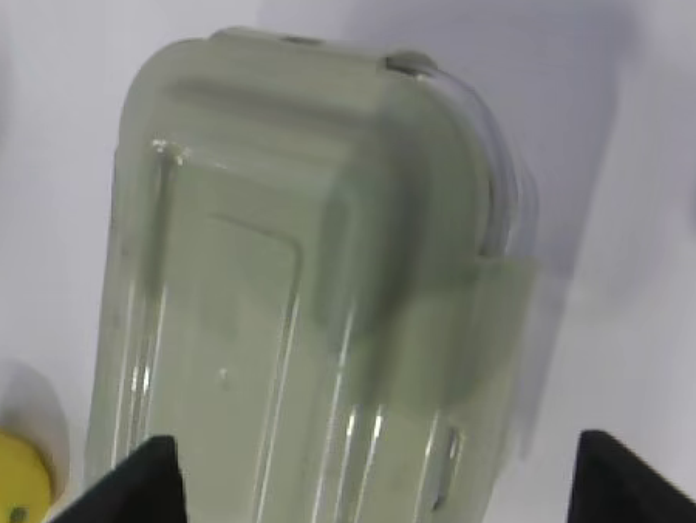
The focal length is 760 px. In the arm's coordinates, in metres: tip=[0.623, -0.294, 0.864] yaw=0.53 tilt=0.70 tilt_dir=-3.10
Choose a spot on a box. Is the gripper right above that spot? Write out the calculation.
Box: at (299, 370)
Going straight down, the gripper lands at: (452, 447)
Error right in the image ≈ -0.030 m
Error up in the image ≈ 0.013 m
Image right, in the arm's axes = (cos(yaw), sin(yaw)) = (cos(0.53), sin(0.53)) = (0.863, 0.506)
Image up, in the arm's axes = (-sin(yaw), cos(yaw)) = (-0.506, 0.863)
Move = error right · image right + error up · image up = -0.030 · (0.863, 0.506) + 0.013 · (-0.506, 0.863) = (-0.032, -0.004) m
Goal = tip + move = (0.623, -0.294) + (-0.032, -0.004) = (0.591, -0.298) m
Length of the move = √((-0.032)² + (-0.004)²) = 0.032 m
Lined up (within 0.02 m)? 0.032 ≥ 0.02, so no
